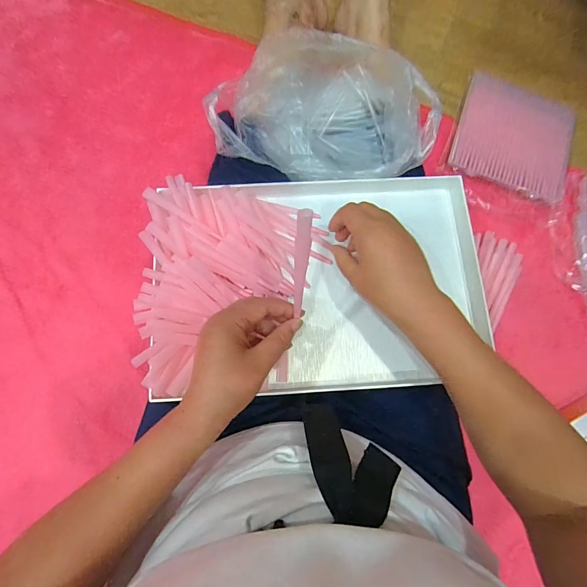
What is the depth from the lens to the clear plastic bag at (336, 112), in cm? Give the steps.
Edges: (215, 89), (429, 153)
Real size parallel to the image plane: about 30.1 cm
Apparent size = sqrt((429 - 215)^2 + (153 - 89)^2) = 223 px
Focal length: about 350 px
Depth = focal length * real size / apparent size = 350 * 30.1 / 223 = 47.2 cm
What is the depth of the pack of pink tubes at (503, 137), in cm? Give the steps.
Edges: (458, 121), (568, 162)
Real size parallel to the image plane: about 21.1 cm
Apparent size = sqrt((568 - 458)^2 + (162 - 121)^2) = 117 px
Depth = focal length * real size / apparent size = 350 * 21.1 / 117 = 63.1 cm
